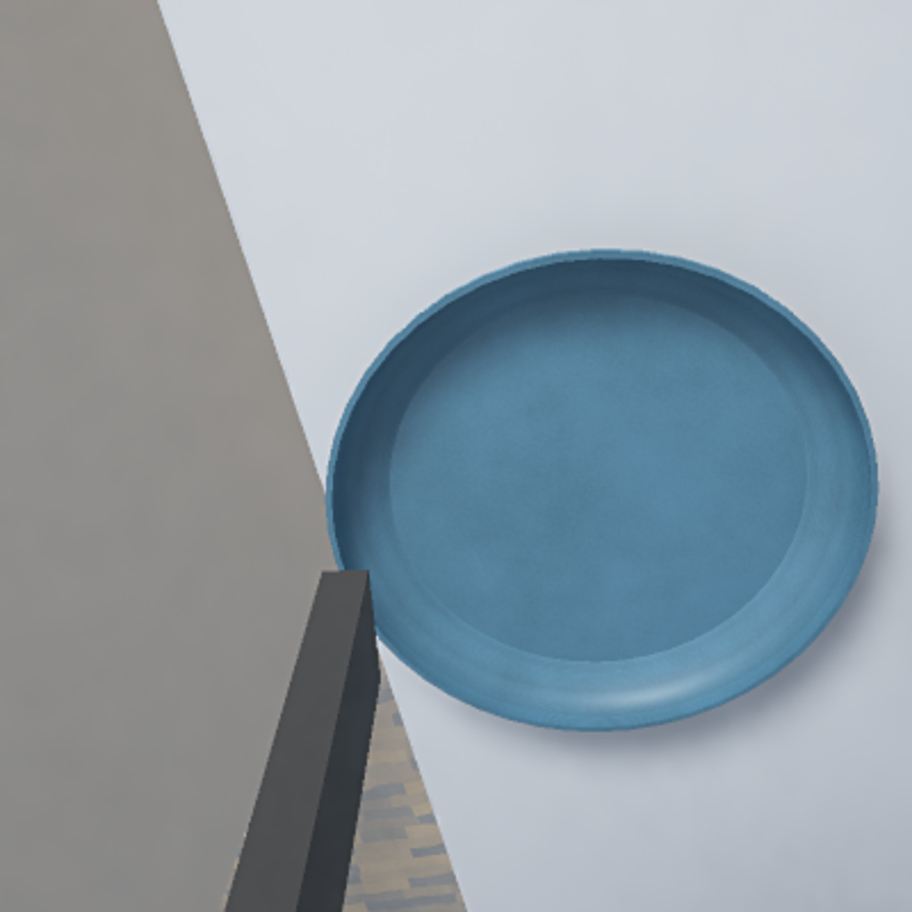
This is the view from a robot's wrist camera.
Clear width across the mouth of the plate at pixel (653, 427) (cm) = 16.2
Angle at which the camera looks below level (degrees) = 63
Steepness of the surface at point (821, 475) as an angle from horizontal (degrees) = 30
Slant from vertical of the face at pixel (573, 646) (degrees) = 90
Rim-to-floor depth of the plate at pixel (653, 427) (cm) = 1.7
